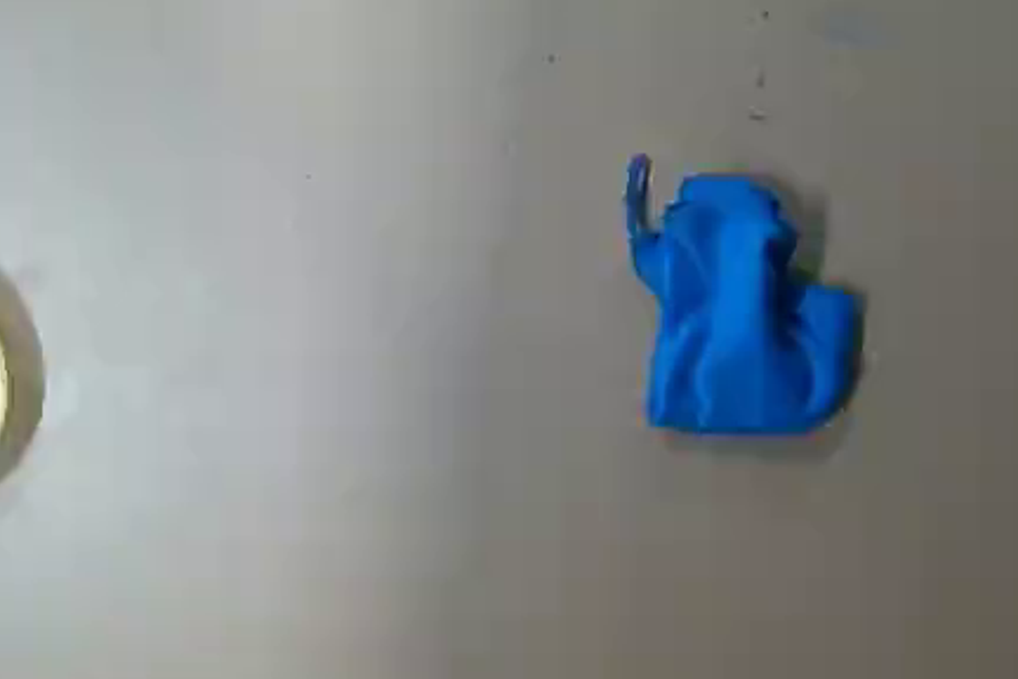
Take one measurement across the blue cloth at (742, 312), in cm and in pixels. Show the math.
True span ≈ 14.4 cm
Edges: (742, 178), (742, 432)
Apparent span = 432 − 178 = 254 px
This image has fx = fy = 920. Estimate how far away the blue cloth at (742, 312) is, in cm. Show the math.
Distance from the camera = focal length × true span / apparent span = 920 × 14.4 / 254 = 52.2 cm
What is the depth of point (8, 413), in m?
0.56
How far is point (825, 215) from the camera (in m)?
0.52
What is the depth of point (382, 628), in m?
0.58
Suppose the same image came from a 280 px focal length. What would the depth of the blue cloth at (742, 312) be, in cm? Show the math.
Distance from the camera = focal length × true span / apparent span = 280 × 14.4 / 254 = 15.9 cm
